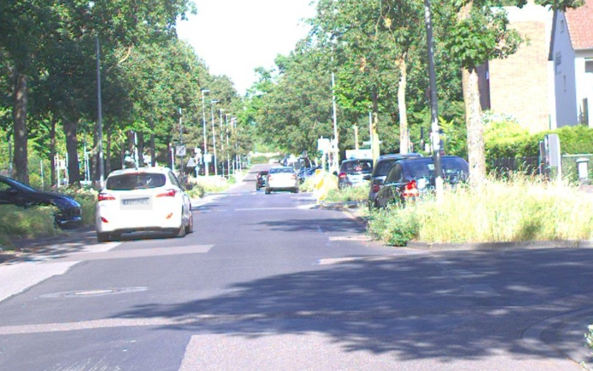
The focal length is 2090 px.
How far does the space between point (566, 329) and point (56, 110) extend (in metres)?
56.4

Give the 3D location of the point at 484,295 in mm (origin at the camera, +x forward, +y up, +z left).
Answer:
(21330, -1108, -1913)

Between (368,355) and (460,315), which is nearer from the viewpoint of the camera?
(368,355)

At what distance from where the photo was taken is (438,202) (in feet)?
120

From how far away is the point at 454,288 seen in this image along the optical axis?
73.3 feet

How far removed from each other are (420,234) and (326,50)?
3961 cm

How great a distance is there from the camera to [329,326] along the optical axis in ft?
60.4

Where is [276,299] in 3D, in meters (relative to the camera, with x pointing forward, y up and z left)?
(21.34, -1.16, 0.20)

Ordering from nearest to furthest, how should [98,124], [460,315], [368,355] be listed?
1. [368,355]
2. [460,315]
3. [98,124]

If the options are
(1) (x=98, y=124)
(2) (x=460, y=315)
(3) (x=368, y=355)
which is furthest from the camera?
(1) (x=98, y=124)

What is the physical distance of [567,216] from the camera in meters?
31.3

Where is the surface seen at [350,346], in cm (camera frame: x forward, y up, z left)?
(1657, -126, -43)

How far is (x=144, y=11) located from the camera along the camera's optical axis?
188 feet

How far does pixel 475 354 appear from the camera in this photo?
15717 mm

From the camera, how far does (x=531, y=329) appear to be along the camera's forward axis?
59.0 feet

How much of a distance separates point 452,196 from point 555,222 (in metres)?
6.28

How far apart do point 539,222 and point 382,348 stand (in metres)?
15.5

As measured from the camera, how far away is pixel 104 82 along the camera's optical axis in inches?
2924

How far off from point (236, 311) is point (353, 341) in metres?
3.60

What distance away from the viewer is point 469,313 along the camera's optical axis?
19365 mm

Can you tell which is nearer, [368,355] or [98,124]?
[368,355]

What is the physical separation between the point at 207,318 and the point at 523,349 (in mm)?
4230
